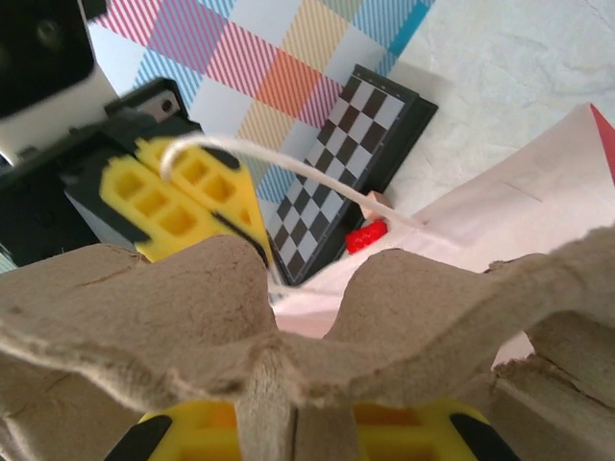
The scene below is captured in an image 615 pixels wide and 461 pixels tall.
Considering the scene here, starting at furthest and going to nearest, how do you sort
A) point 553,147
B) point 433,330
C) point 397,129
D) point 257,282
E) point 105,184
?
point 397,129, point 553,147, point 105,184, point 257,282, point 433,330

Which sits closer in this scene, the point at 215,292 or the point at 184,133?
the point at 215,292

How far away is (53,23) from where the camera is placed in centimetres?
11.5

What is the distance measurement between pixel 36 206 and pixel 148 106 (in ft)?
0.198

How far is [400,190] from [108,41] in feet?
1.467

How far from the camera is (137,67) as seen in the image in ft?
1.758

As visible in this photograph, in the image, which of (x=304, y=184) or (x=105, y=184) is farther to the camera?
(x=304, y=184)

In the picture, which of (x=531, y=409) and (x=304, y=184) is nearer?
(x=531, y=409)

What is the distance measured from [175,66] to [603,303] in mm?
601

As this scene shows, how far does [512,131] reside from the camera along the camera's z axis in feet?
1.347

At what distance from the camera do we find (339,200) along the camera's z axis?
57.1 cm

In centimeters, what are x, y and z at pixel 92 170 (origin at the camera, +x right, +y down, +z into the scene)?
(-7.6, -2.2, 13.5)

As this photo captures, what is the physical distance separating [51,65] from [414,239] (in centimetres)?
43.4

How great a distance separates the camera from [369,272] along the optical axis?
0.268ft

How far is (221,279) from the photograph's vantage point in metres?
0.074

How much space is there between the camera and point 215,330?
0.066 metres

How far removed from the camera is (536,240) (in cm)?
36.5

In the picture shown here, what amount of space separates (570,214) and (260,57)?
0.470 m

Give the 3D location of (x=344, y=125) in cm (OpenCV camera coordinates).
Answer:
(6.7, -17.1, 60.6)

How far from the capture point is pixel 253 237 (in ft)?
0.425

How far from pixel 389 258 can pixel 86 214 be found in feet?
0.343

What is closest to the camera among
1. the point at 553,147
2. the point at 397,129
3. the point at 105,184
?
the point at 105,184

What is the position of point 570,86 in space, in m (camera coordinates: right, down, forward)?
(0.266, -0.144, 0.372)
